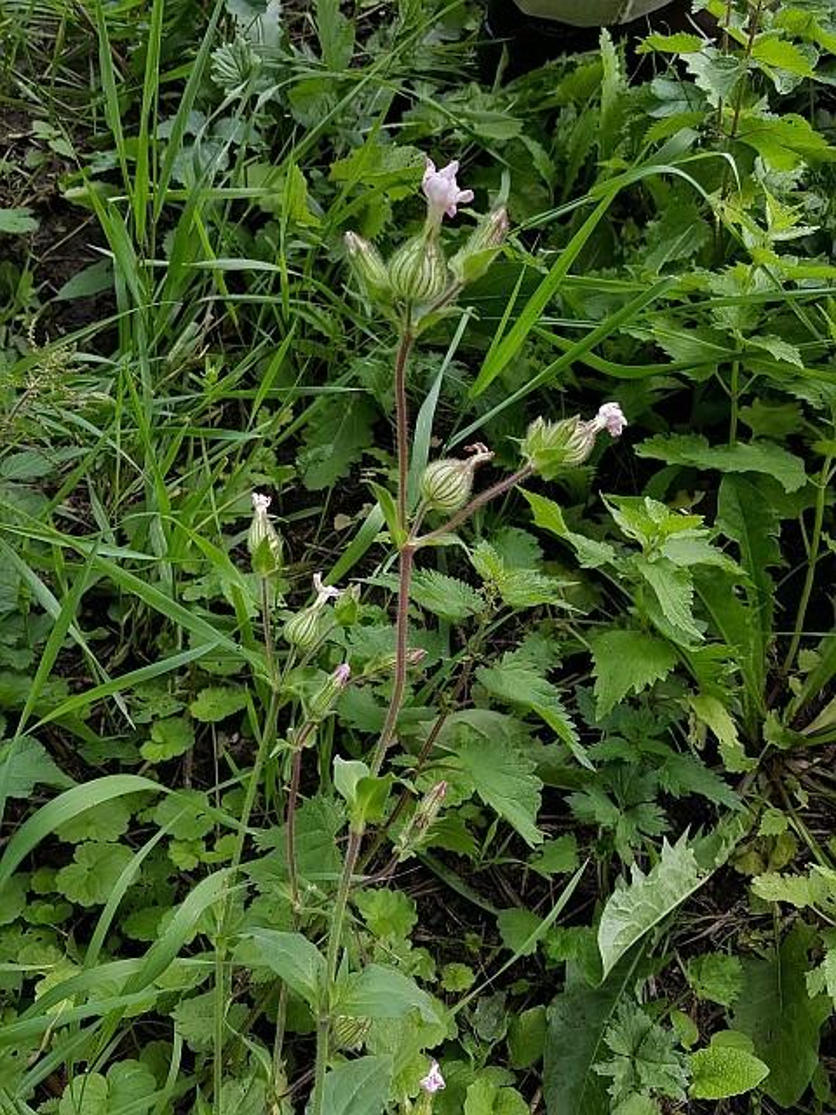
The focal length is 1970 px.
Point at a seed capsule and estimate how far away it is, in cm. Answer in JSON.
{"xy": [418, 270], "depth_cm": 56.3}
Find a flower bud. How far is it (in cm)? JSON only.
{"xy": [568, 439], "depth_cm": 62.7}
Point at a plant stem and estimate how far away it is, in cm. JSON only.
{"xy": [403, 422], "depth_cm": 59.7}
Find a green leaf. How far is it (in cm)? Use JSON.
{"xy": [782, 1016], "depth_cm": 79.7}
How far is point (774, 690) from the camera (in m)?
0.896
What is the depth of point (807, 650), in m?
0.898
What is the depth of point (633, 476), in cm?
94.8
